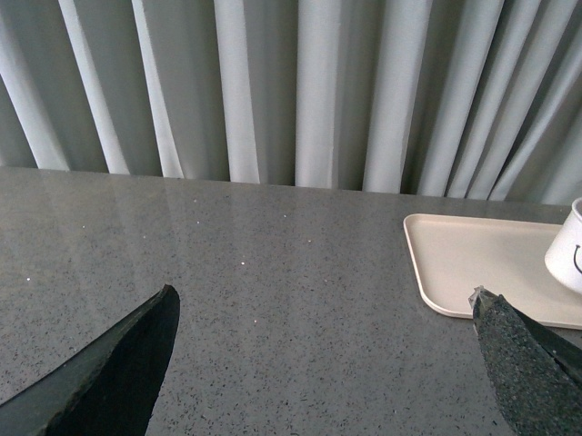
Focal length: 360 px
> L/R offset to the mug from the tips? Give it in millimetres.
To be in line with the mug, the fingertips should slide 306 millimeters to the right.
> By how much should the gripper move forward to bring its tips level with the mug? Give it in millimetres.
Projected onto the approach axis, the distance from the fingertips to the mug comes to 262 millimeters.
